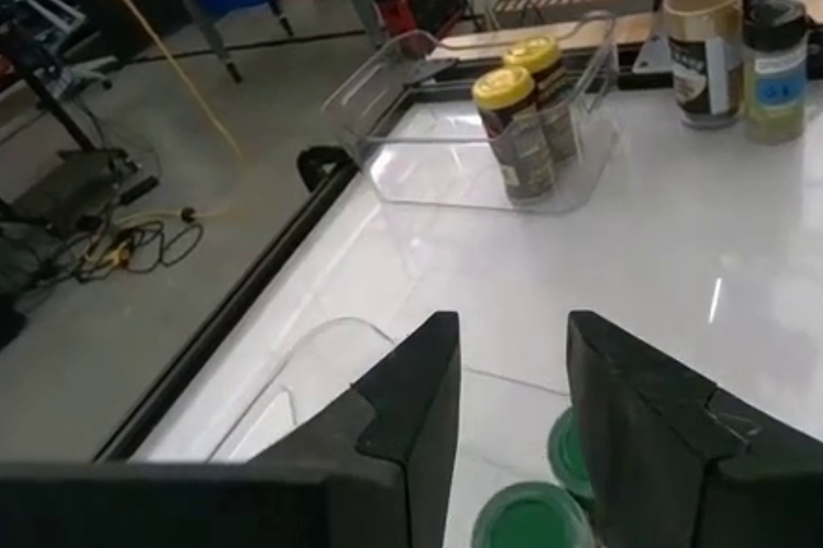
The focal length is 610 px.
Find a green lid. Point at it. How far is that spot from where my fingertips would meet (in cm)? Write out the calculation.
Where the fingertips would meet: at (515, 335), depth ≈ 11.0 cm
Green lid: at (531, 524), depth ≈ 22.3 cm
Ahead = object depth - fingertip depth = 22.3 - 11.0 = 11.3 cm
Right of the fingertips ≈ 1.7 cm
Down from the fingertips ≈ 9.0 cm
Total distance = √(ahead² + right² + down²) = √(11.3² + 1.7² + 9.0²) = 14.5 cm
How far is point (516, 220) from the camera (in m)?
0.534
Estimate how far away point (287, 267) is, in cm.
59.2
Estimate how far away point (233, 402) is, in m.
0.479
